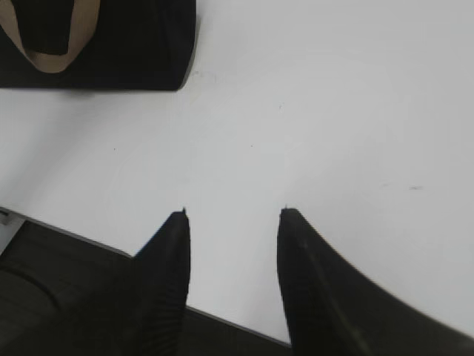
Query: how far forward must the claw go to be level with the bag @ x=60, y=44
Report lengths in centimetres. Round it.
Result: About 32 centimetres
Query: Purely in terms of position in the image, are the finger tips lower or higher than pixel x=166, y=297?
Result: Higher
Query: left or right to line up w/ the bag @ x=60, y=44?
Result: Left
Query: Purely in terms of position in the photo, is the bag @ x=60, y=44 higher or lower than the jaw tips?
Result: Higher
